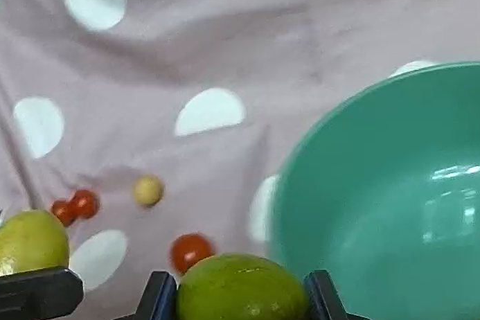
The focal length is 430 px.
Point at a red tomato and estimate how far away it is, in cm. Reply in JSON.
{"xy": [190, 249], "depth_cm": 28.4}
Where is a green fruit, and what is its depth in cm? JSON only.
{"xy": [240, 308], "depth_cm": 10.0}
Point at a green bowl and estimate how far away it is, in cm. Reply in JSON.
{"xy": [417, 192], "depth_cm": 26.4}
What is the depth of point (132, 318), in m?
0.095
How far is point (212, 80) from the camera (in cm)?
43.0
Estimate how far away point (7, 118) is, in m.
0.449
